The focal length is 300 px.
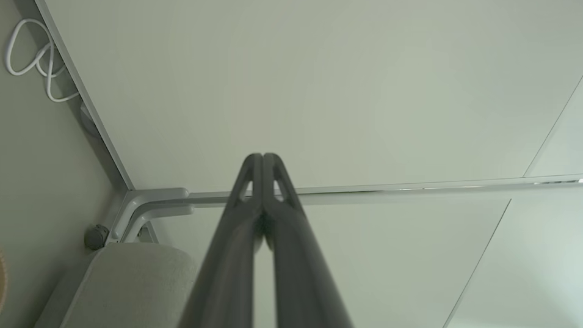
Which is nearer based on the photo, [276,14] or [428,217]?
[276,14]

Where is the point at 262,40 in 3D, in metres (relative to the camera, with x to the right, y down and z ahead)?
(-0.058, -0.261, 0.611)

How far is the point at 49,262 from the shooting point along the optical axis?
62.8 cm

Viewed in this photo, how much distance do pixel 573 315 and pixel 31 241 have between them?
87.73 inches

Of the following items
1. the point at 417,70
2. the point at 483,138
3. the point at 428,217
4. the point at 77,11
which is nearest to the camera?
the point at 77,11

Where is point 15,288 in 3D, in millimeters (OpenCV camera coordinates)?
(-530, 243, 539)

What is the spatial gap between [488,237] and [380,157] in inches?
22.29

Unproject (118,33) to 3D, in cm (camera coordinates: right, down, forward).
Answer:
(-36.2, -27.4, 58.0)

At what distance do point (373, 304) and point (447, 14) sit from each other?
1.211 metres

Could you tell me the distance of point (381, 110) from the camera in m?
0.740

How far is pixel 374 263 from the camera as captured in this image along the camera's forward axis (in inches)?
46.11

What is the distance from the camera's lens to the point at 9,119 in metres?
0.539

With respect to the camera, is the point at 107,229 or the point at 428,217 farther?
the point at 428,217

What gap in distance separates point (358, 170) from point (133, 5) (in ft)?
2.247

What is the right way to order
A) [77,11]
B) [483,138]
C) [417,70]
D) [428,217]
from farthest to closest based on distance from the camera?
[428,217]
[483,138]
[417,70]
[77,11]

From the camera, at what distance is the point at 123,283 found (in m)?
0.611

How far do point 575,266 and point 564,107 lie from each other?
0.829 metres

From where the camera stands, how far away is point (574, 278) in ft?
4.208

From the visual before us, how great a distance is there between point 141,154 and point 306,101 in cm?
47.2

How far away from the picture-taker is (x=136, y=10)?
1.816 ft

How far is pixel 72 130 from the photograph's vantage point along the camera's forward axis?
719mm

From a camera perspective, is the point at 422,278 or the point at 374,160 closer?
the point at 374,160

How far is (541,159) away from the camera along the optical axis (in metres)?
0.873
